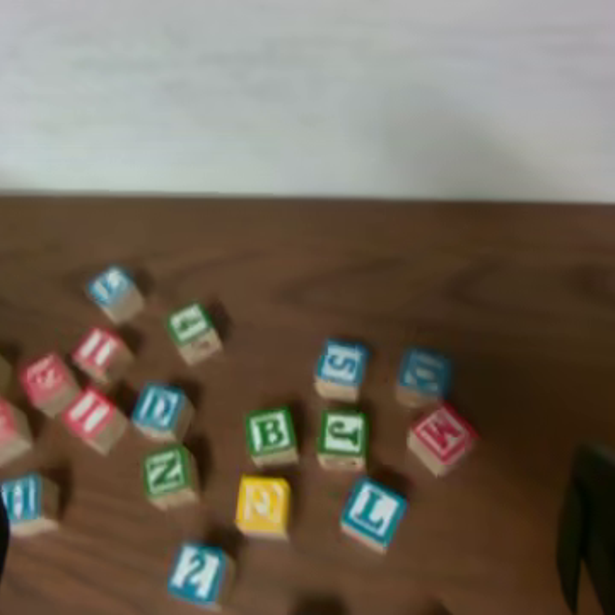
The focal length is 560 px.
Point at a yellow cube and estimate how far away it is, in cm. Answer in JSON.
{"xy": [263, 492], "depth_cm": 34.5}
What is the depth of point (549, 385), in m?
0.387
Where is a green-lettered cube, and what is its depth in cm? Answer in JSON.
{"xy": [270, 434], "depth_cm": 36.4}
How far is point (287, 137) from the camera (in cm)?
45.5
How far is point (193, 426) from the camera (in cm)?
40.7
